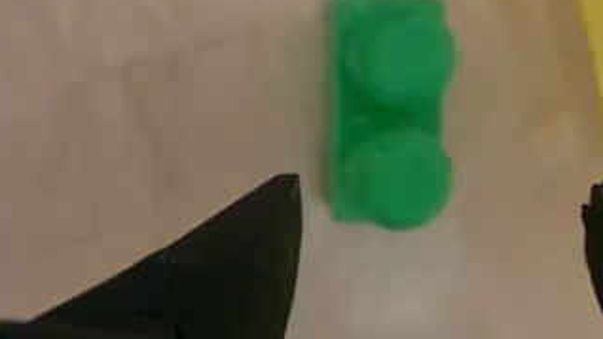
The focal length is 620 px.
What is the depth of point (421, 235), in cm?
18.6
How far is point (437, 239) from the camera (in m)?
0.188
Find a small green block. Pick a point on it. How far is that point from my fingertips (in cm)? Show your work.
Where the fingertips would meet: pixel (439, 197), depth ~ 10.9 cm
Small green block: pixel (387, 108), depth ~ 16.1 cm
Ahead = object depth - fingertip depth = 16.1 - 10.9 = 5.2 cm
Right of the fingertips ~ -0.8 cm
Down from the fingertips ~ -1.4 cm
Straight-line distance = sqrt(ahead**2 + right**2 + down**2) = sqrt(5.2**2 + (-0.8)**2 + (-1.4)**2) = 5.4 cm
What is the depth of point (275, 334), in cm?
8.9
